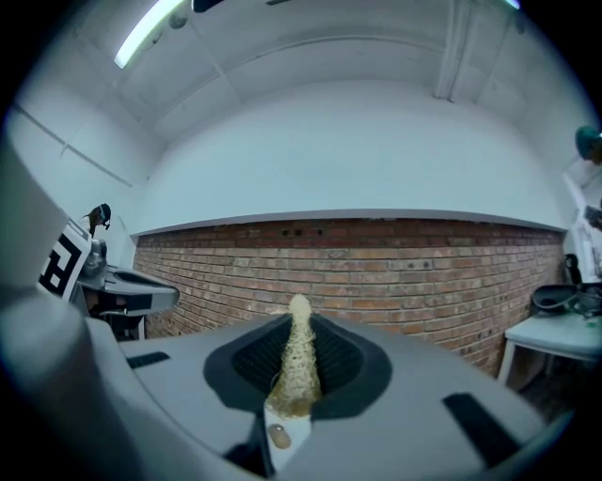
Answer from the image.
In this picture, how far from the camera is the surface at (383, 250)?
Approx. 632 millimetres
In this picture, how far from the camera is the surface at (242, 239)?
Approx. 828 millimetres
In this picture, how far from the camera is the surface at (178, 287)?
Approx. 859 millimetres
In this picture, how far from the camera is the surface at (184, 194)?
Approx. 920 millimetres
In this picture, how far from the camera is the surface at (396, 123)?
Approx. 663 millimetres
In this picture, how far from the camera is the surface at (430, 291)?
Approx. 521 millimetres
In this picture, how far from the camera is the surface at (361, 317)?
Approx. 571 millimetres
